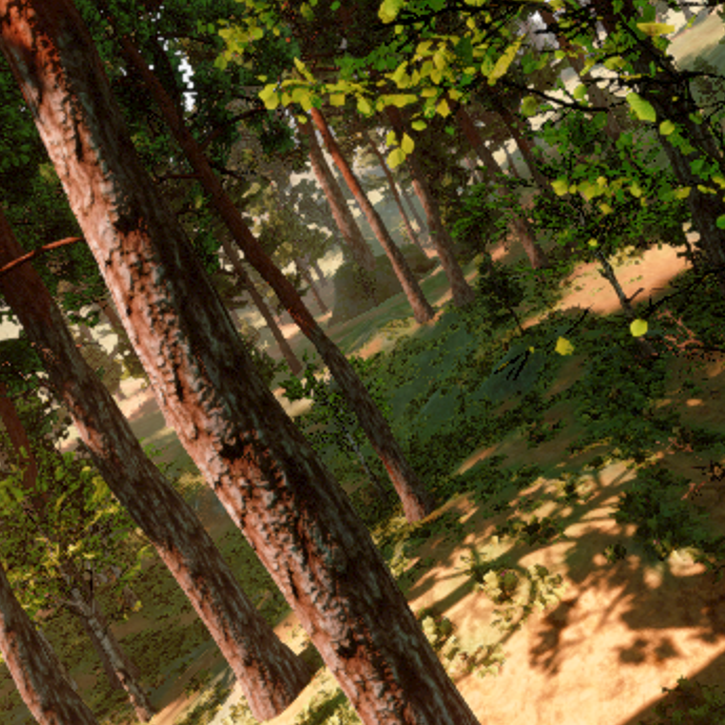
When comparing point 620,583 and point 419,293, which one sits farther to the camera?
point 419,293

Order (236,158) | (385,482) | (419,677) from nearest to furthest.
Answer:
(419,677), (385,482), (236,158)

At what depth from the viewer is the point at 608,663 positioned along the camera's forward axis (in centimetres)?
1052

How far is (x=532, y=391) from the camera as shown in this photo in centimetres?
2267

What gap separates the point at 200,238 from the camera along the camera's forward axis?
16026 millimetres

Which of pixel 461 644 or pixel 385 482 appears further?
pixel 385 482

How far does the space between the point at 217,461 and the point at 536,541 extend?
9.01 metres

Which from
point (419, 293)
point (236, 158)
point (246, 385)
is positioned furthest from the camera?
point (236, 158)

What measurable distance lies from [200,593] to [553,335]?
15.7 metres

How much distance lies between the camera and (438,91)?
20.4 feet

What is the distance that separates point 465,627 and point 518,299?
1389 centimetres

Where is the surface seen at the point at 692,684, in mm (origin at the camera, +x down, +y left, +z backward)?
(4494, -4692, -9510)

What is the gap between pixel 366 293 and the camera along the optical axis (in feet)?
172

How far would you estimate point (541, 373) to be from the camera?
76.2 ft

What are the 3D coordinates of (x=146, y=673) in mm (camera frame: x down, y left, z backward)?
(9728, 6706, -23088)

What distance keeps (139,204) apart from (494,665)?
31.1 ft

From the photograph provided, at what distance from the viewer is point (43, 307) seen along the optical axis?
13536mm

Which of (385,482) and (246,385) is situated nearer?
(246,385)

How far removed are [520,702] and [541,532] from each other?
4015 mm

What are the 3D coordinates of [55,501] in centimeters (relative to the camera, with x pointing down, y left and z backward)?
(360, 811, -1935)

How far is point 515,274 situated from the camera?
3492 centimetres

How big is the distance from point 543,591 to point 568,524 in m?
1.82

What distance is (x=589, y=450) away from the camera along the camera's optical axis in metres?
16.6
